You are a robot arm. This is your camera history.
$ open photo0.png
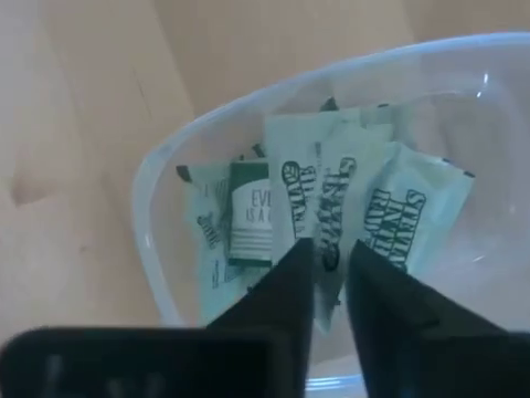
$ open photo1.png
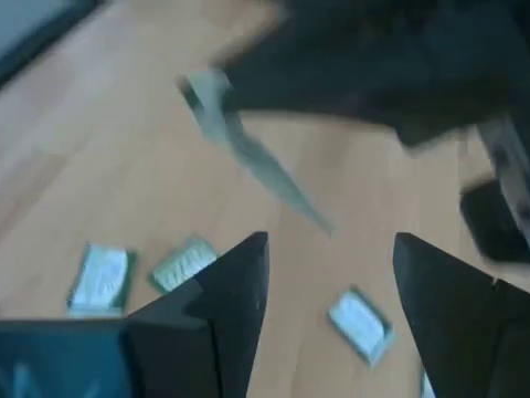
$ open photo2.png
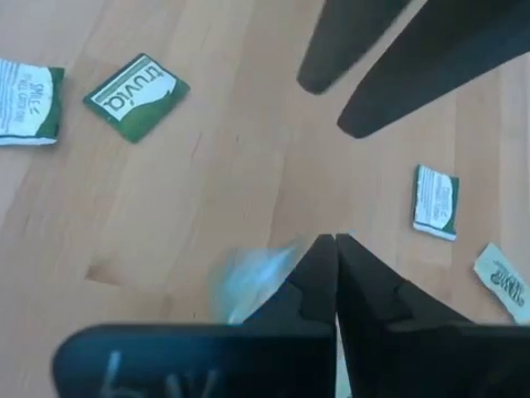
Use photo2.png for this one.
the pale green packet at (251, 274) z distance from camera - 223 mm
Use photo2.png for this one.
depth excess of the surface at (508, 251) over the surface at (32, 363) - 88 mm
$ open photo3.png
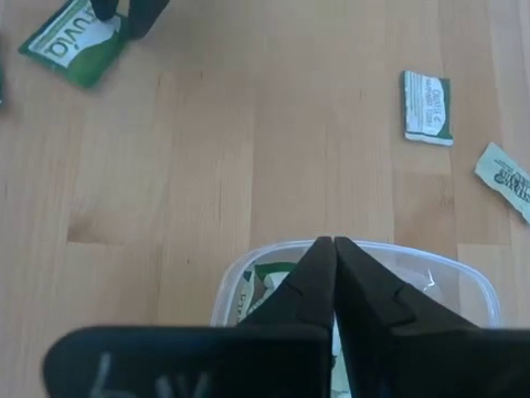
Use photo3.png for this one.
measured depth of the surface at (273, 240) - 213 mm
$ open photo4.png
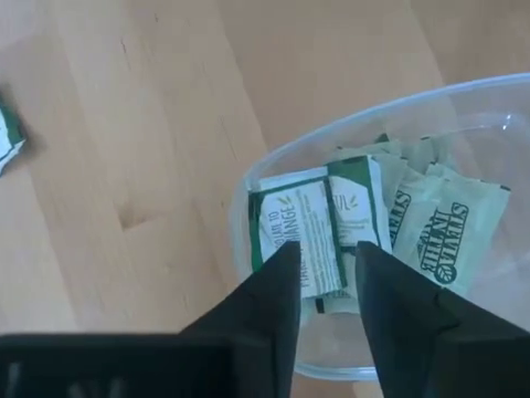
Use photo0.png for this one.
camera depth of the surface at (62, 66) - 161 mm
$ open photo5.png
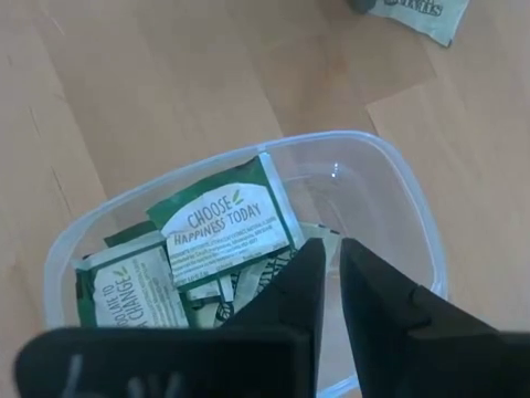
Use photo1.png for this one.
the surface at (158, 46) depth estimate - 429 mm
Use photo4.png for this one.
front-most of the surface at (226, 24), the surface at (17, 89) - the surface at (226, 24)
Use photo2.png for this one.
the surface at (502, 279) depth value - 265 mm
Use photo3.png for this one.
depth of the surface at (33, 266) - 189 mm
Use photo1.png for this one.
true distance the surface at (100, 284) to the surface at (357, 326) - 204 mm
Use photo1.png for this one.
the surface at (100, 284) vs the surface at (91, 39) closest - the surface at (100, 284)
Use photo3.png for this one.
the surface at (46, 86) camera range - 206 mm
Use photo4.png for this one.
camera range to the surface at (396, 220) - 140 mm
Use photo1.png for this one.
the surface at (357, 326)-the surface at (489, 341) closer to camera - the surface at (489, 341)
